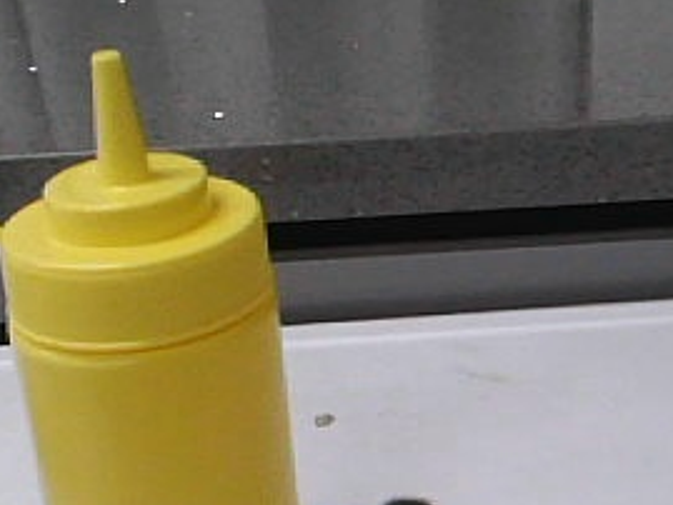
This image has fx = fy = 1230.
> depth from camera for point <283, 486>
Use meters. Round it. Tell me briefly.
Point <283, 486> sits 0.31 m from the camera.
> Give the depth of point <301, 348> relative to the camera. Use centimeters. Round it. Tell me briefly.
Measured from the camera, point <301, 348> is 58 cm away.
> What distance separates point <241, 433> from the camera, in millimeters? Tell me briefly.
The distance between the lens and point <241, 433> is 290 mm.
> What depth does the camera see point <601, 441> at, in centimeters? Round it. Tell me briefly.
The range from the camera to point <601, 441> is 49 cm.
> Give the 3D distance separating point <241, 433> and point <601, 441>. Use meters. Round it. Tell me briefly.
The real-world distance between point <241, 433> and point <601, 441> is approximately 0.24 m.
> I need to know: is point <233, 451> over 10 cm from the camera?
yes
